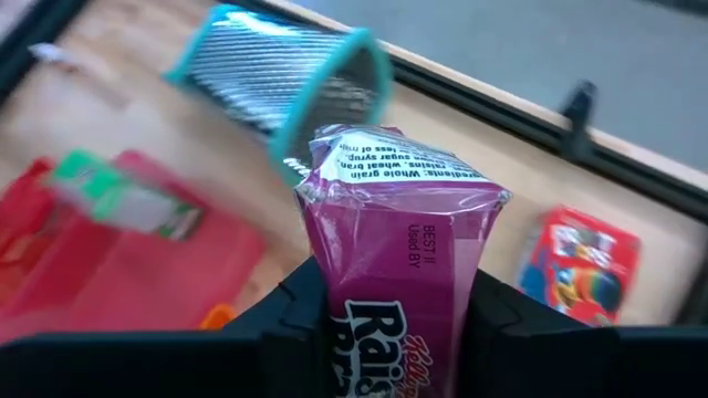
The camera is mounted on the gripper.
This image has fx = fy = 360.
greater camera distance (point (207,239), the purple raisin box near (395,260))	Point (207,239).
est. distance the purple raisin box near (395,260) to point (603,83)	1.344 m.
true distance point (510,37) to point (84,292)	1.327 m.
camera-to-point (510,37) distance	1.204 m.
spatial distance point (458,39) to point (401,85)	0.977 m.
